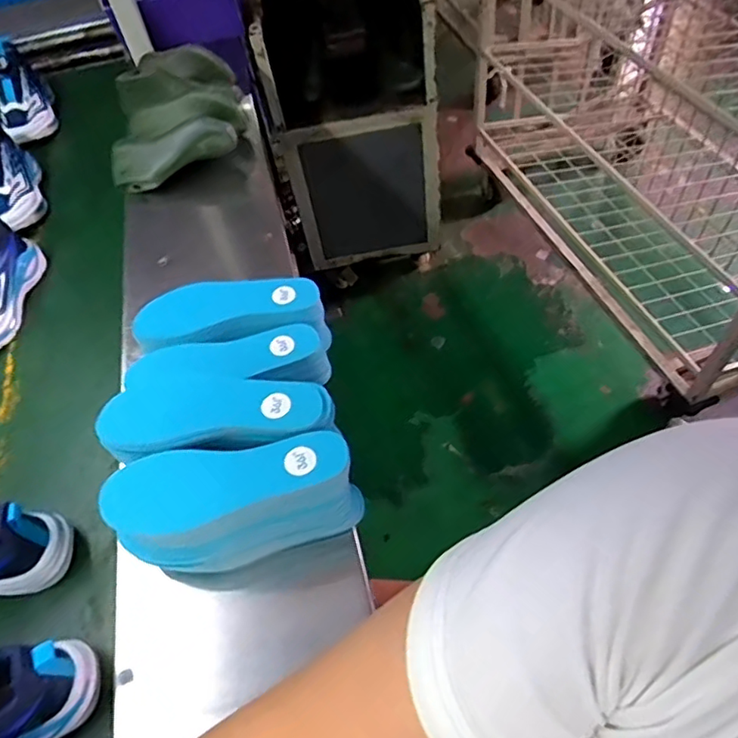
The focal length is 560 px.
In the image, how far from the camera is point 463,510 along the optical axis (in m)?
1.284

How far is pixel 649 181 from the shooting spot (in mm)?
1265

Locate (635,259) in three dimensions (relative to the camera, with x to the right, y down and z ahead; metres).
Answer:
(0.628, -0.257, 1.328)

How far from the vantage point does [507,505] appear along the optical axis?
127.5 cm

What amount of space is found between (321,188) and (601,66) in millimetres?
758

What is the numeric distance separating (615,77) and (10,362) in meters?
1.423

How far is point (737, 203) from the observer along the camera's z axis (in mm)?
1132

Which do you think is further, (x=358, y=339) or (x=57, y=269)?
(x=358, y=339)

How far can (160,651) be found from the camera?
117.7cm

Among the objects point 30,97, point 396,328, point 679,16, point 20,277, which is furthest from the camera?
point 396,328

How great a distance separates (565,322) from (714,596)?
4.623 ft

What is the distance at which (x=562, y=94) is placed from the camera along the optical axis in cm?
145.1

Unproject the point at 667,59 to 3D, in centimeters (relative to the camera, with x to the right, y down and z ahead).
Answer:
(66.2, -68.8, 125.2)

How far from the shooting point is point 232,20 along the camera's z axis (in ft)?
3.581

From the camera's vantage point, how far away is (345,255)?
156.6 centimetres

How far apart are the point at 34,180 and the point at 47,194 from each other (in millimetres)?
34

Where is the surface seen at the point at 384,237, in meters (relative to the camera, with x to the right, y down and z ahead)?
(0.042, -0.354, 1.520)

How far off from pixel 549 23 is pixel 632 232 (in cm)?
84.2

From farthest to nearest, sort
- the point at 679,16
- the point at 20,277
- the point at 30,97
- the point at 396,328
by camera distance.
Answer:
the point at 396,328, the point at 679,16, the point at 30,97, the point at 20,277

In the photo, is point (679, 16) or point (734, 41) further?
point (679, 16)

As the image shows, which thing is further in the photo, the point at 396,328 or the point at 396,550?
the point at 396,328

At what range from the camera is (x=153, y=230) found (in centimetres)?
85.1

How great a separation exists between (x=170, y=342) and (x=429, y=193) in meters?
0.955
